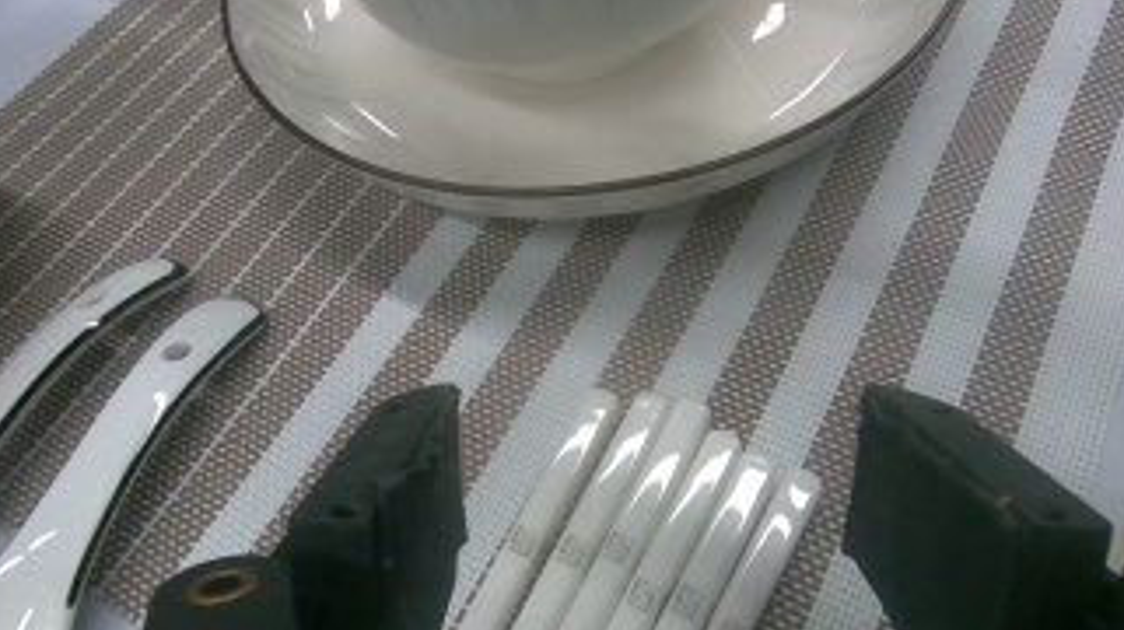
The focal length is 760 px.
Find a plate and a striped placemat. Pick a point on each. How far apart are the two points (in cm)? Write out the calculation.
Plate: pixel (491, 145), depth ≈ 18.7 cm
Striped placemat: pixel (929, 264), depth ≈ 16.8 cm
Gap across the image ≈ 10.4 cm
Depth gap = 18.7 - 16.8 = 1.9 cm
Straight-line distance = √(gap across the image² + depth gap²) = √(10.4² + 1.9²) = 10.6 cm
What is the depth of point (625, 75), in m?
0.194
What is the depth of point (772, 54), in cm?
19.2
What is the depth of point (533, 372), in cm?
16.5
